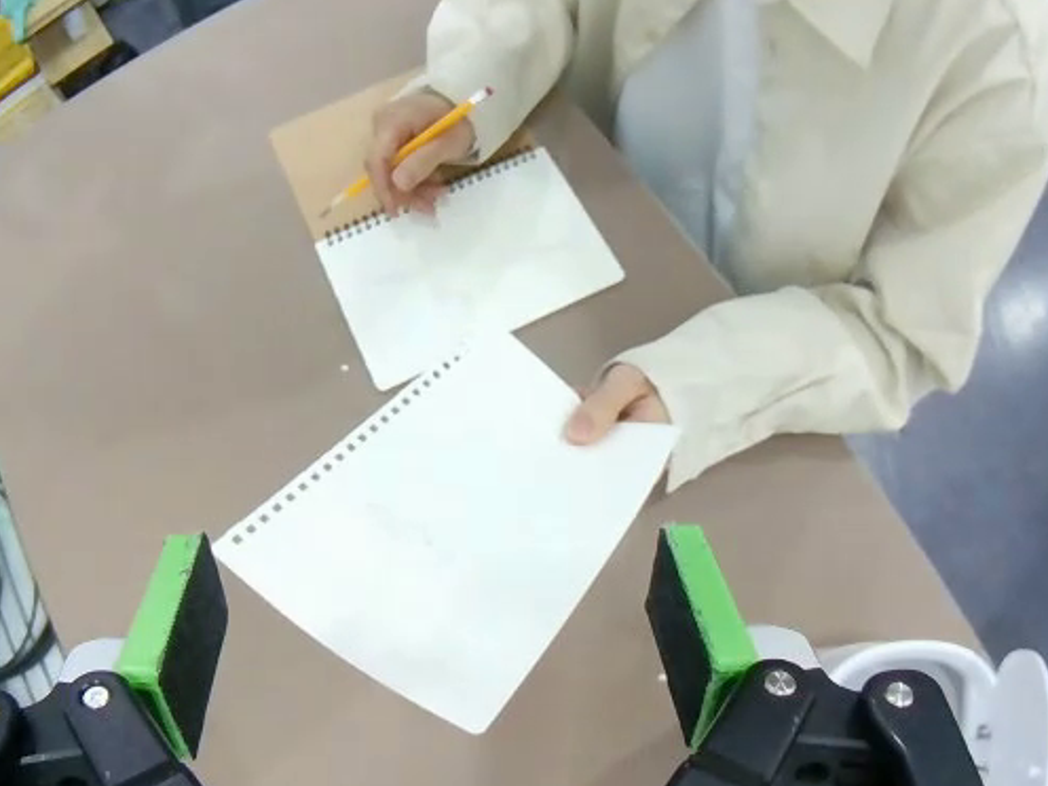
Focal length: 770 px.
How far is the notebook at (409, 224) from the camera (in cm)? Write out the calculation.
Physical size ≈ 20.6 cm
Edges: (325, 264), (551, 158)
Size in the image = √((551 − 325)² + (264 − 158)²) = 250 px
Depth = focal length × physical size / size in the image = 770 × 20.6 / 250 = 63.4 cm
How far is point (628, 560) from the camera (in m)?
0.51
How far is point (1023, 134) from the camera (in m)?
0.36
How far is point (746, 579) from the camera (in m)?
0.50
